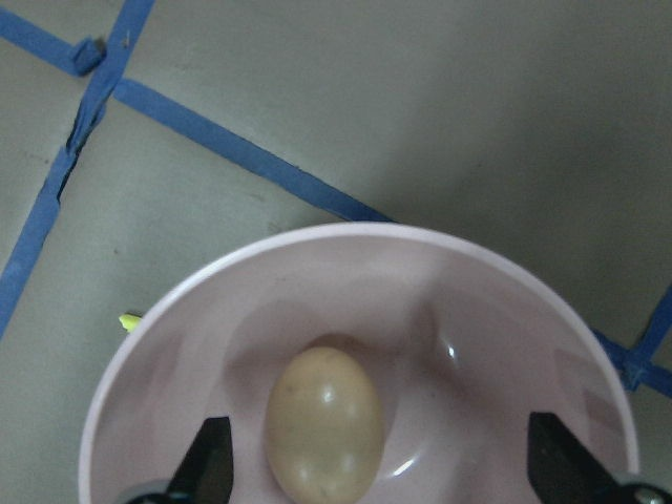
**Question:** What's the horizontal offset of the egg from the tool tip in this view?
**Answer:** 17 millimeters to the left

